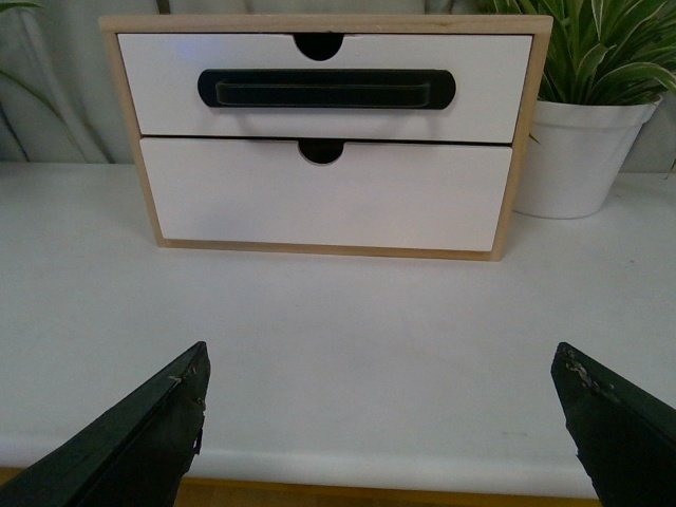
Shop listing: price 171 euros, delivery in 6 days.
Operator: Taking the spot at pixel column 402, row 443 as the reference, how far behind it is the spot @ column 581, row 149 in depth? In centimeters, please.
Robot: Around 19.1 cm.
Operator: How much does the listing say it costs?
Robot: 171 euros
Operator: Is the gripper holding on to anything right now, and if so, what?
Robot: No, nothing
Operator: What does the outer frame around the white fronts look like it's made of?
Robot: Light-coloured wood
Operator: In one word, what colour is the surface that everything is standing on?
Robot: White
